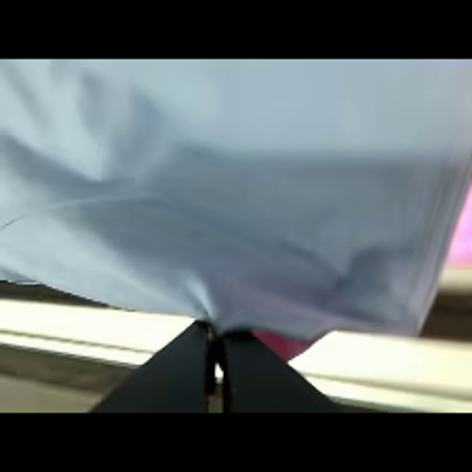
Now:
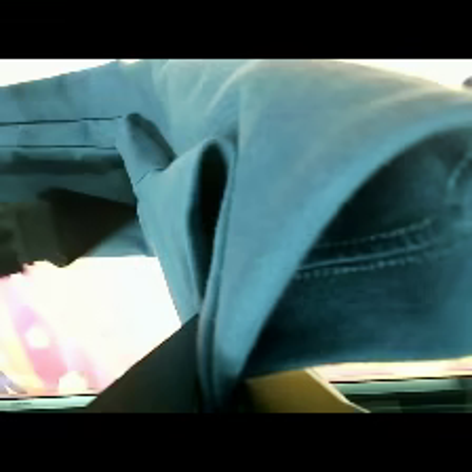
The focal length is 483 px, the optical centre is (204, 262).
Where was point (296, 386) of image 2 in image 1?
on the gripper
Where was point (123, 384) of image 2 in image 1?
on the gripper
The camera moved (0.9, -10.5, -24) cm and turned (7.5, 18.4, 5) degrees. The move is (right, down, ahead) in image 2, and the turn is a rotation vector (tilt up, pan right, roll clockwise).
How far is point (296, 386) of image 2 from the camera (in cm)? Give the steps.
Match in image 1: it moves with the camera, so can't triangulate
Estimated depth ≈ 11.0 cm
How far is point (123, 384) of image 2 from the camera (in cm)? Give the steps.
Match in image 1: it moves with the camera, so can't triangulate
Estimated depth ≈ 10.9 cm
